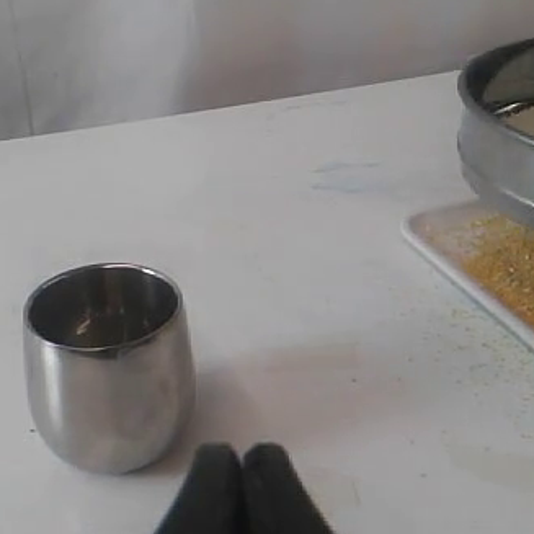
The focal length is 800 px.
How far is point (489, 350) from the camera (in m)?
0.431
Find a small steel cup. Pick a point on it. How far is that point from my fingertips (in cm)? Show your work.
Where the fingertips would meet: at (240, 503), depth ≈ 12.0 cm
Small steel cup: at (108, 366), depth ≈ 31.3 cm
Forward = object depth - fingertip depth = 31.3 - 12.0 = 19.3 cm
Right of the fingertips ≈ -4.9 cm
Down from the fingertips ≈ -0.2 cm
Straight-line distance = √(forward² + right² + down²) = √(19.3² + (-4.9)² + (-0.2)²) = 19.9 cm
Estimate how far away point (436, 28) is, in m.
0.864
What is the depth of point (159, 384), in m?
0.330
